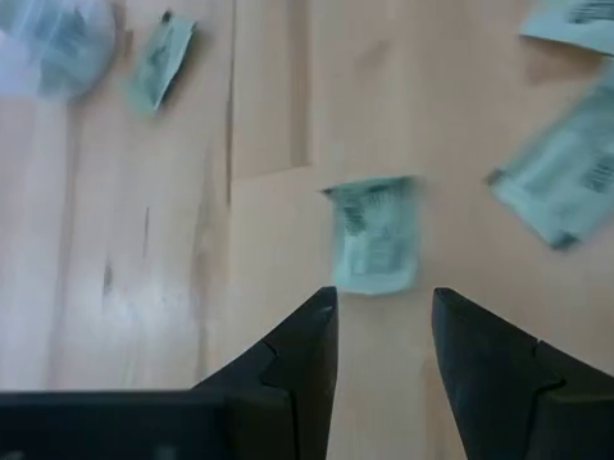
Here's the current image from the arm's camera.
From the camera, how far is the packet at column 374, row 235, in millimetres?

157 mm

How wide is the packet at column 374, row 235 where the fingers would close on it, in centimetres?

3.3 cm

